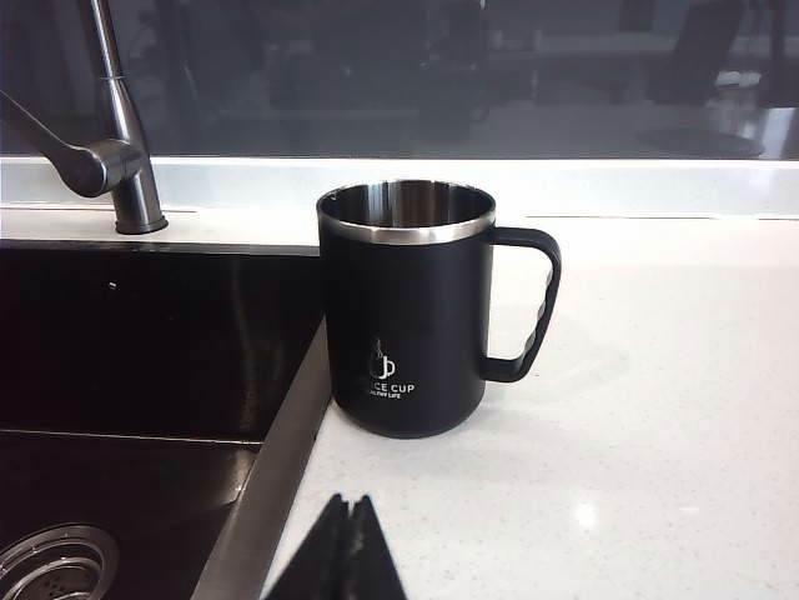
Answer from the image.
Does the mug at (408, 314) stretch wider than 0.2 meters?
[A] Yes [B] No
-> B
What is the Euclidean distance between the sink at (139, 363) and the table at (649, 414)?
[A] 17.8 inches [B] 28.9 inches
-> A
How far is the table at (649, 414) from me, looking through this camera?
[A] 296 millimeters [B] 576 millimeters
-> A
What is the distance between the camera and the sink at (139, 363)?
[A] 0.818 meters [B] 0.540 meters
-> B
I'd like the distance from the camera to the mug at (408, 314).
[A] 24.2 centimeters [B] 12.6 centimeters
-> A
